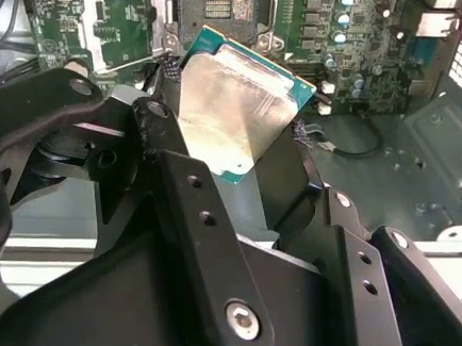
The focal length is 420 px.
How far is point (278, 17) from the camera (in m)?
0.313
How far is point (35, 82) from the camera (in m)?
0.095
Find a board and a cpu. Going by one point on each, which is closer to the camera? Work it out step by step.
Board: at (361, 43), depth ~ 32.3 cm
Cpu: at (240, 113), depth ~ 14.7 cm
Comparison: 14.7 < 32.3
Closer to the camera: cpu
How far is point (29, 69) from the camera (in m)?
0.354
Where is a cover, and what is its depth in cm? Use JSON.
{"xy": [121, 17], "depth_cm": 31.6}
